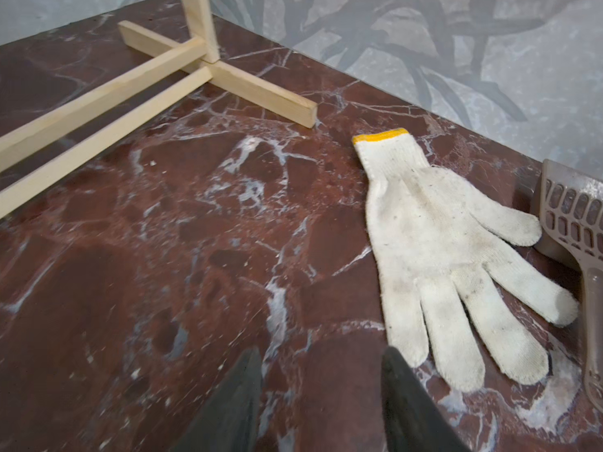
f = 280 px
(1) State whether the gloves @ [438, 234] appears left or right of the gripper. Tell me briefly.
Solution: Right!
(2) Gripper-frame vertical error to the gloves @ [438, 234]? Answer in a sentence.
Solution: Move the gripper 3 centimeters down.
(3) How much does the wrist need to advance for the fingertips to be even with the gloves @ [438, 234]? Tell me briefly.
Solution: 13 centimeters in the pointing direction.
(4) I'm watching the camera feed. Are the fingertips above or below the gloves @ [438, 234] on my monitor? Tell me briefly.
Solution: The fingertips appear below the gloves @ [438, 234] in the image.
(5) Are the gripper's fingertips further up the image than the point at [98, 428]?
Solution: Yes.
